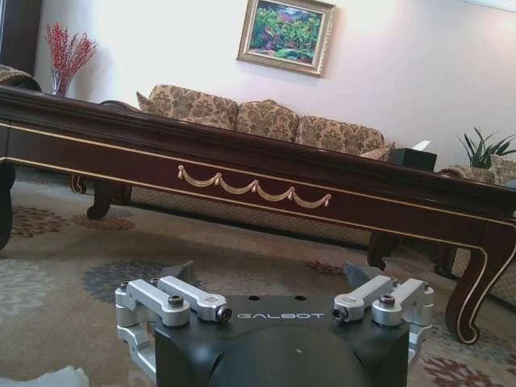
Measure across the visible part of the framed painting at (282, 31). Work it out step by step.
Actual span ≈ 77.9 cm
Opposite edges: (244, 24), (328, 41)
Span in the image = √((328 - 244)² + (41 - 24)²) = 86 px
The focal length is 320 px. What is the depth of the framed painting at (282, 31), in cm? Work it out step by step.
Distance = focal length × actual span / span in the image = 320 × 77.9 / 86 = 289.9 cm
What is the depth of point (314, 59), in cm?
289.4
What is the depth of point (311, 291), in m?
1.198
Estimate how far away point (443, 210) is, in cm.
94.3
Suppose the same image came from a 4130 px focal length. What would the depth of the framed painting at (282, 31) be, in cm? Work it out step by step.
Distance = focal length × actual span / span in the image = 4130 × 77.9 / 86 = 3741.0 cm
